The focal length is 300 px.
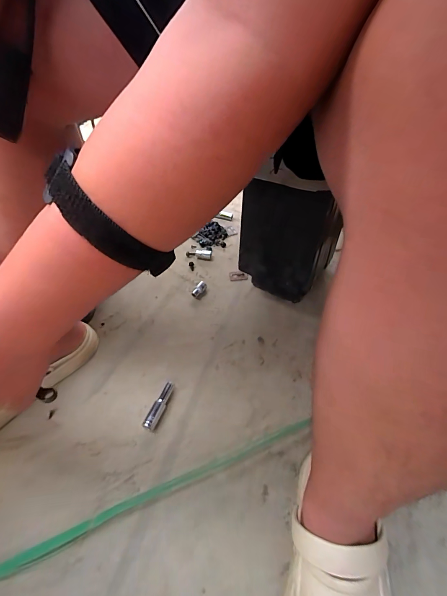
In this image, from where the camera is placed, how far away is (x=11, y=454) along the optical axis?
49.0 centimetres

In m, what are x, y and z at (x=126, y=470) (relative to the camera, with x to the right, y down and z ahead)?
(-0.143, 0.254, 0.473)

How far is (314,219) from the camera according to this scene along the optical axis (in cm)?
49.1

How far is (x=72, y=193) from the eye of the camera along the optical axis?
0.163m

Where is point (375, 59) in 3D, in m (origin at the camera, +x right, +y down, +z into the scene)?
(0.053, -0.083, 0.095)

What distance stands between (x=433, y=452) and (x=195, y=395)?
423 mm

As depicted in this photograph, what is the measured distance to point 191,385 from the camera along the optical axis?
544 millimetres

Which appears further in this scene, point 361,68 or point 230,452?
point 230,452

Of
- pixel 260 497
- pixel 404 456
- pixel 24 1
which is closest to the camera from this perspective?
pixel 404 456

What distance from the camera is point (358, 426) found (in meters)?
0.193

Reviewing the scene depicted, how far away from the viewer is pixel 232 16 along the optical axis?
115 millimetres

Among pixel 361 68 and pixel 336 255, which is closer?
pixel 361 68

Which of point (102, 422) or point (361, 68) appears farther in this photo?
point (102, 422)

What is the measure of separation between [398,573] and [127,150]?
0.547 metres

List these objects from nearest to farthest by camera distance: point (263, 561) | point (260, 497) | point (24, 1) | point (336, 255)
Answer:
1. point (24, 1)
2. point (263, 561)
3. point (260, 497)
4. point (336, 255)

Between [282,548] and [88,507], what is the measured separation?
0.268 m

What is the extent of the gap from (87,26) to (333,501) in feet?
1.622

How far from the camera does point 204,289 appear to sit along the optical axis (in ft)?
2.230

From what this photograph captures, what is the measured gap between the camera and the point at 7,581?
0.409 meters

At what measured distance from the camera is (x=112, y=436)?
1.657 ft

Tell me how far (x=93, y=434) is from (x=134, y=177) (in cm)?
48.5

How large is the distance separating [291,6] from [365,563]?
0.466 metres

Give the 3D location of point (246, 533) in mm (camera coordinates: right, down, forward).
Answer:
(32, 308, 416)
